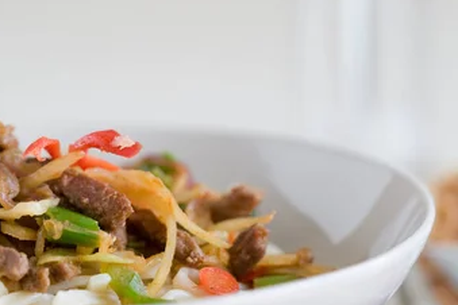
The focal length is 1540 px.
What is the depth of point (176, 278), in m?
0.597
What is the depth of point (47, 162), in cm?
61.5
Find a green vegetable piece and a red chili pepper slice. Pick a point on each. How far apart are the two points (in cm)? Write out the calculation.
Green vegetable piece: pixel (130, 286), depth: about 56.4 cm
Red chili pepper slice: pixel (108, 143), depth: about 60.8 cm
Gap across the image: about 5.6 cm
Depth gap = 60.8 - 56.4 = 4.4 cm
Straight-line distance = sqrt(gap across the image^2 + depth gap^2) = sqrt(5.6^2 + 4.4^2) = 7.1 cm
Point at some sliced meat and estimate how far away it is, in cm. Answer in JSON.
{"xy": [95, 199], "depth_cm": 58.8}
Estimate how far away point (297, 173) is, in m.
0.730
